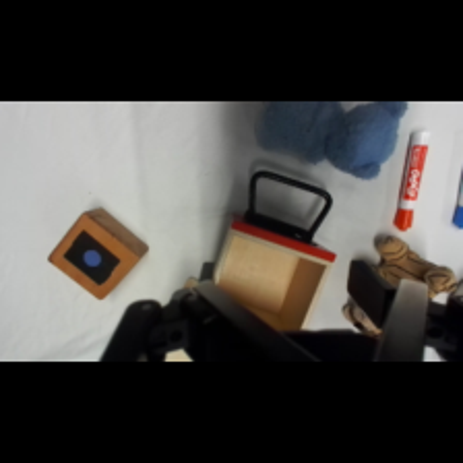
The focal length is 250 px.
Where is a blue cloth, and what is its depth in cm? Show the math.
Pixel: (358, 141)
Edge pixels: (259, 140), (395, 140)
Span in the image = 395 - 259 = 136 px
Real span ≈ 14.2 cm
Distance from the camera = focal length · real span / span in the image = 250 · 14.2 / 136 = 26.1 cm
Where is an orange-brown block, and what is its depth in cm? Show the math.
Pixel: (98, 251)
Edge pixels: (77, 280), (120, 225)
Span in the image = √((120 - 77)² + (280 - 225)²) = 70 px
Real span ≈ 9.3 cm
Distance from the camera = focal length · real span / span in the image = 250 · 9.3 / 70 = 33.2 cm
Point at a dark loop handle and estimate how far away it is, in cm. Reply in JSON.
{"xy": [257, 220], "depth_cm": 32.8}
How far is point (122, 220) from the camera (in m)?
0.35
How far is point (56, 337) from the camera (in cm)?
40.0
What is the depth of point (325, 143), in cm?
27.7
